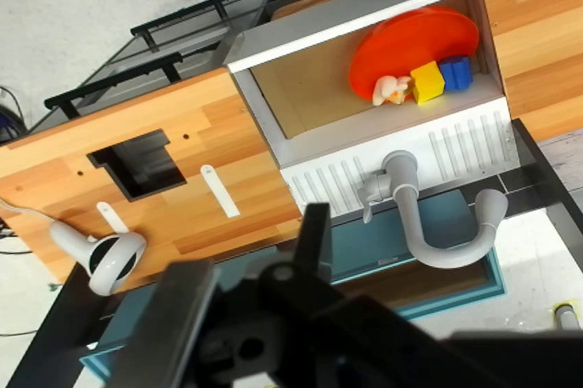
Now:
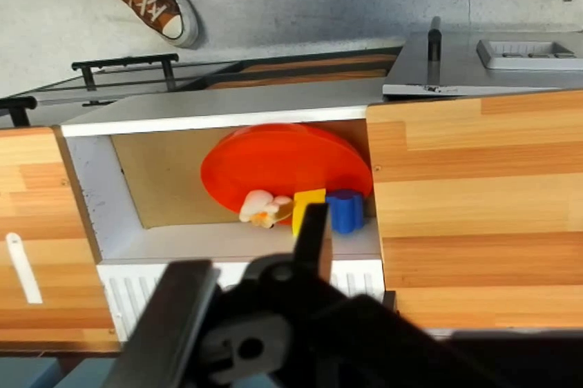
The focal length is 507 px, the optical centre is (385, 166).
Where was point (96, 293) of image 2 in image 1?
[283, 192]
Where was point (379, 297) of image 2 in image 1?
[506, 127]
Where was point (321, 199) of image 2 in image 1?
[438, 68]
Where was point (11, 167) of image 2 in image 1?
[195, 110]
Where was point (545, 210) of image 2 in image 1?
out of view
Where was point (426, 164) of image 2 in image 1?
[531, 10]
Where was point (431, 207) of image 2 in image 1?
[538, 44]
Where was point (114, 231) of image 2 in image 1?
[278, 143]
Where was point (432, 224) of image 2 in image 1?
[540, 57]
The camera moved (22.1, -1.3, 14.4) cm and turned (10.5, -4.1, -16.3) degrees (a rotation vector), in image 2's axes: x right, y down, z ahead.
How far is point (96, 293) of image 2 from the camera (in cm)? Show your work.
Match in image 1: (283, 192)
Lens distortion: small
Without the rotation = (283, 192) rotated by (-10.5, 4.1, 16.3) degrees = (302, 260)
Disparity in x = 302 − 96 = 206 px
Pixels from centre = 302 − 385 = -83 px
Depth = (focal length × move right − pixels from centre × move ahead) ÷ disparity = (507 × 22.1 − (-83) × 14.4) ÷ 206 = (11204.7 − (-1195.2)) ÷ 206 = 12399.9 ÷ 206 = 60.2 cm
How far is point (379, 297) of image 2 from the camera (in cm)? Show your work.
Match in image 1: (506, 127)
Lens distortion: small
Without the rotation = (506, 127) rotated by (-10.5, 4.1, 16.3) degrees = (539, 261)
Disparity in x = 539 − 379 = 160 px
Pixels from centre = 539 − 385 = 154 px
Depth = (focal length × move right − pixels from centre × move ahead) ÷ disparity = (507 × 22.1 − 154 × 14.4) ÷ 160 = (11204.7 − 2217.6) ÷ 160 = 8987.1 ÷ 160 = 56.2 cm
